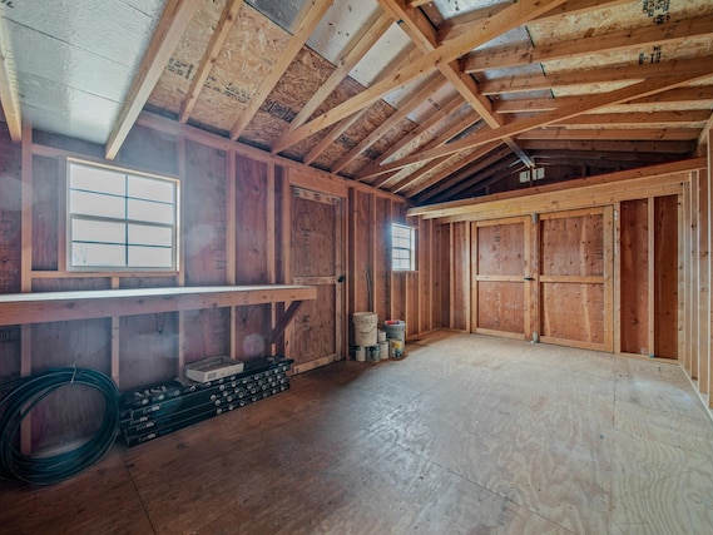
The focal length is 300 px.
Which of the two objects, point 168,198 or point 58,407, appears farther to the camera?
point 168,198

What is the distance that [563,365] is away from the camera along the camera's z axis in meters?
4.26

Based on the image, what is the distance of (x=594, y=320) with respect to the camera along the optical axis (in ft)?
16.6

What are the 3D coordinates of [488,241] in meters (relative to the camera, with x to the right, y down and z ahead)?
(2.63, -0.54, 6.18)

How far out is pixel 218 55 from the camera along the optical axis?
2345mm

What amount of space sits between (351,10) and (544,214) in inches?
190

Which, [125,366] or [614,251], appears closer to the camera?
[125,366]

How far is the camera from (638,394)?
332 centimetres

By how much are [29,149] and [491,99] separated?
4243 millimetres

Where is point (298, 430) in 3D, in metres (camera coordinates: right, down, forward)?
(-0.49, 1.36, 2.45)

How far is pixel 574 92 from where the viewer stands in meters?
3.13

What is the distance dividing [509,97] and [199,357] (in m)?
4.31

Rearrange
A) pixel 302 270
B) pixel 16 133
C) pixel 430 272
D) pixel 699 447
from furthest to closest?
1. pixel 430 272
2. pixel 302 270
3. pixel 699 447
4. pixel 16 133

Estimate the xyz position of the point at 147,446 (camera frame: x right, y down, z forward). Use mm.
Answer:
(-1633, 1389, 2203)

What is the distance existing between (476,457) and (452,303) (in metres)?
4.65

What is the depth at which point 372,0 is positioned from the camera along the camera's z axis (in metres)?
2.16

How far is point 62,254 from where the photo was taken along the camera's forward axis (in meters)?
2.16

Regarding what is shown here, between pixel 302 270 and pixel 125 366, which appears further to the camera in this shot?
pixel 302 270

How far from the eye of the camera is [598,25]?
2.29m

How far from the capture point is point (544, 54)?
2504 mm

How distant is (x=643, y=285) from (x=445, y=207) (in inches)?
122

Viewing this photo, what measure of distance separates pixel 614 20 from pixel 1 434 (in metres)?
5.00

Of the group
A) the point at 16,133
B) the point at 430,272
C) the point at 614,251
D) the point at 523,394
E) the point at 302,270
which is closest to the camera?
the point at 16,133
